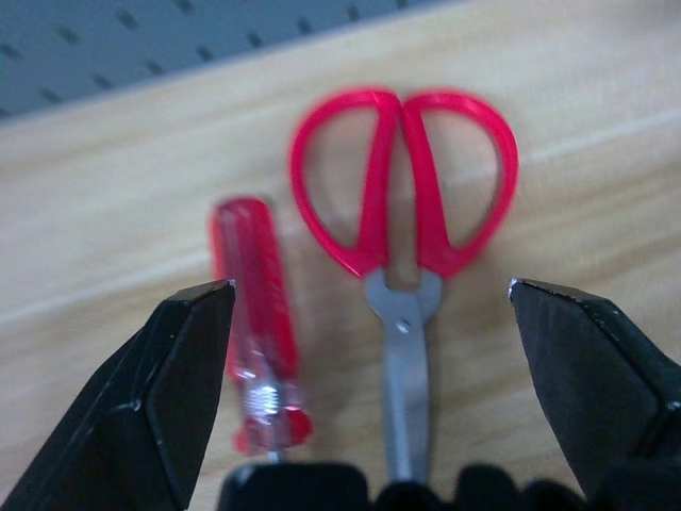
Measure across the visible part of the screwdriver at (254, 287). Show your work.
Real size: about 8.7 cm
Edge pixels: (243, 197), (276, 453)
Size in the image = sqrt((276 - 243)^2 + (453 - 197)^2) = 258 px
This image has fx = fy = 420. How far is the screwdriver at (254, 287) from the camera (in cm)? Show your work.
Distance = focal length * real size / size in the image = 420 * 8.7 / 258 = 14.2 cm
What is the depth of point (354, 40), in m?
0.20
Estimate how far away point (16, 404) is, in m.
0.14
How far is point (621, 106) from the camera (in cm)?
17.3
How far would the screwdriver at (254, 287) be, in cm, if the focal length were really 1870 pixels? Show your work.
Distance = focal length * real size / size in the image = 1870 * 8.7 / 258 = 63.1 cm
